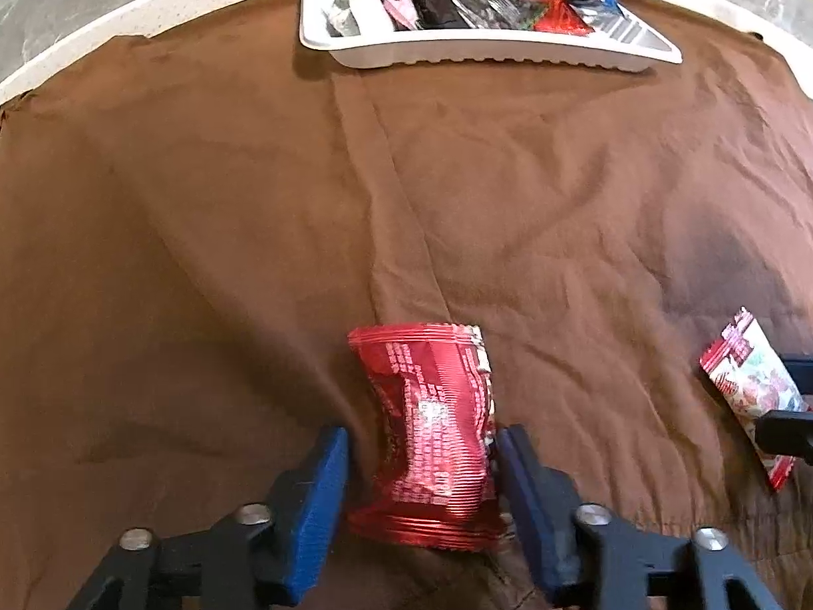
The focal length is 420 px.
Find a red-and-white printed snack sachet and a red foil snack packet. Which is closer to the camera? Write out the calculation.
Red-and-white printed snack sachet: pixel (743, 366), depth ≈ 14.7 cm
Red foil snack packet: pixel (429, 372), depth ≈ 11.6 cm
Comparison: 11.6 < 14.7
Closer: red foil snack packet
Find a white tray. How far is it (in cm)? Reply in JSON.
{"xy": [440, 42], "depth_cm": 22.1}
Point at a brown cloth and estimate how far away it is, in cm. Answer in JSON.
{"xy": [144, 270], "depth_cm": 16.8}
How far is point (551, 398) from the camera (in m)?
0.148
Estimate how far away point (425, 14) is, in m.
0.235
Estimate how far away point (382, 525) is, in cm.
10.8
